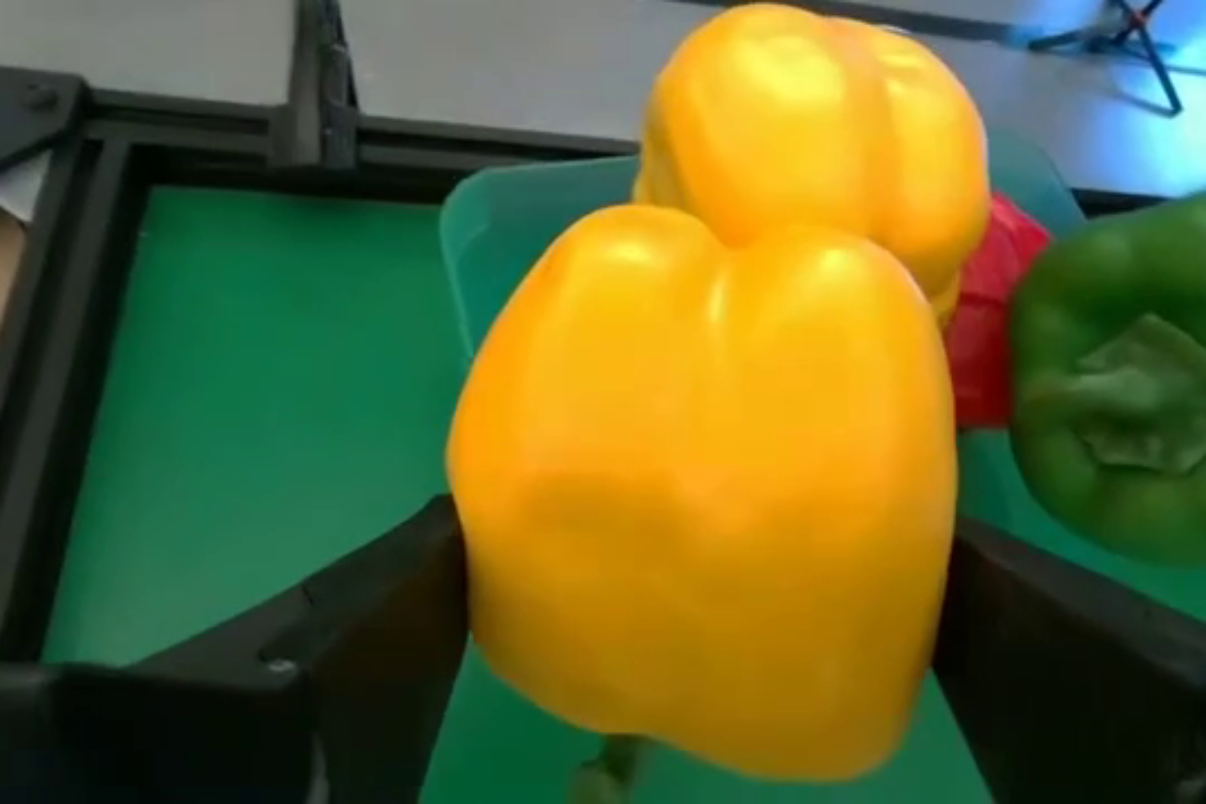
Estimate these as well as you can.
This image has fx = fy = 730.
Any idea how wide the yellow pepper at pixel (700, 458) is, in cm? 6.3 centimeters wide.
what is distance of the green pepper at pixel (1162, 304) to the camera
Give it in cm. Close to 13.3 centimeters.
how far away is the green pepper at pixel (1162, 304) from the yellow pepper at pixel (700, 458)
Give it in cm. About 11.0 centimeters, straight-line.
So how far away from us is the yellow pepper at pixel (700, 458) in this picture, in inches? Depth: 3.2 inches.
